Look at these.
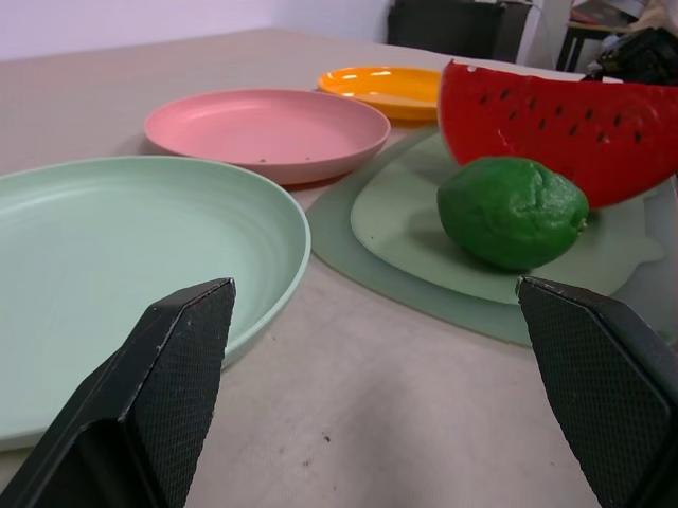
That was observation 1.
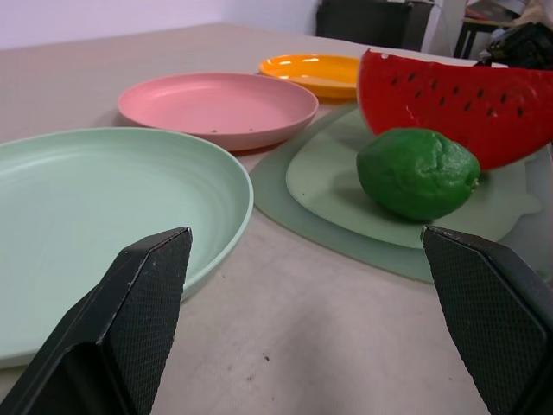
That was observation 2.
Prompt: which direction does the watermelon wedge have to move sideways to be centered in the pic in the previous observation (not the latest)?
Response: left

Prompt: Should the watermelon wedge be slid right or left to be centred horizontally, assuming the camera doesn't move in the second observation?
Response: left

